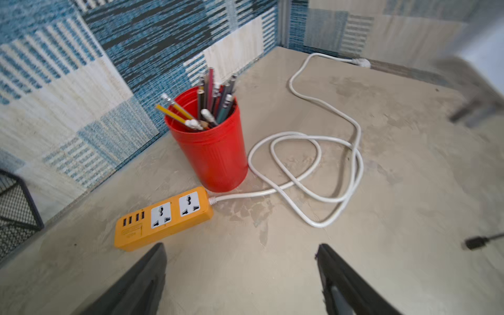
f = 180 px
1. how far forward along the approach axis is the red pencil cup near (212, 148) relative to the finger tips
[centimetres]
Around 15.7 cm
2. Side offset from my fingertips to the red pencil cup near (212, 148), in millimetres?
Left 43 mm
